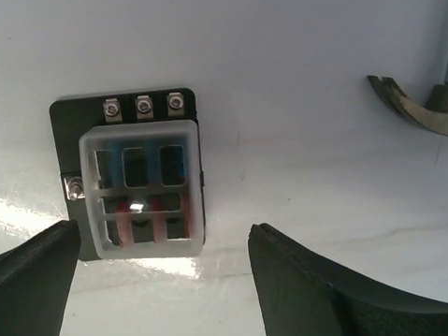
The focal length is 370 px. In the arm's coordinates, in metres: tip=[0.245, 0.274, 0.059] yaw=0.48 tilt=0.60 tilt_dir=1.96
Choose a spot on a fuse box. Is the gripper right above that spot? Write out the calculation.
Fuse box: at (140, 183)
Going straight down, the gripper lands at: (155, 211)
Gap right in the image ≈ -0.006 m
Gap up in the image ≈ 0.014 m
Image right, in the arm's axes = (cos(yaw), sin(yaw)) = (cos(0.48), sin(0.48)) = (0.887, 0.462)
Image up, in the arm's axes = (-sin(yaw), cos(yaw)) = (-0.462, 0.887)
Move = gap right × image right + gap up × image up = -0.006 × (0.887, 0.462) + 0.014 × (-0.462, 0.887) = (-0.012, 0.010) m
Goal = tip + move = (0.245, 0.274) + (-0.012, 0.010) = (0.233, 0.284) m
Length of the move = √((-0.012)² + 0.010²) = 0.016 m
Lined up (within 0.02 m)? 0.016 < 0.02, so yes
